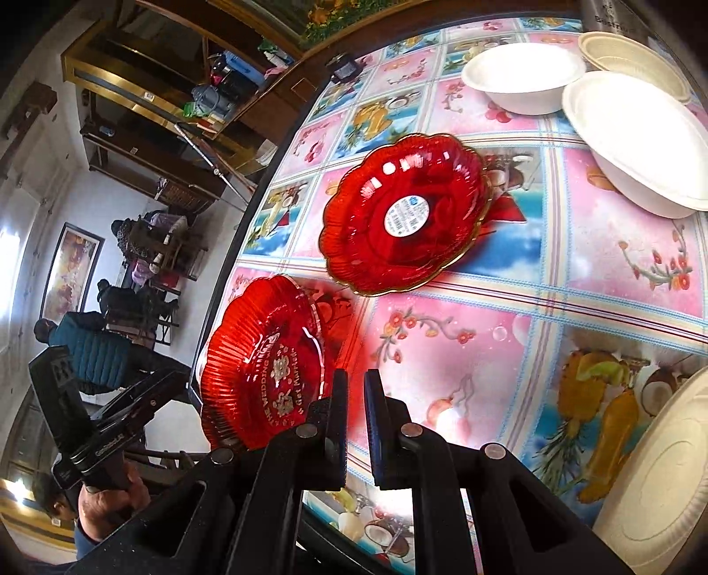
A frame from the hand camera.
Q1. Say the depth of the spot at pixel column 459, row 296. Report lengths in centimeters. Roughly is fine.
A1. About 18 centimetres.

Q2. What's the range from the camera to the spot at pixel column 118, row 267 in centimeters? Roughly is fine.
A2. About 347 centimetres.

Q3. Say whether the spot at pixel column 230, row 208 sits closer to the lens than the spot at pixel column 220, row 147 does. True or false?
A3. False.

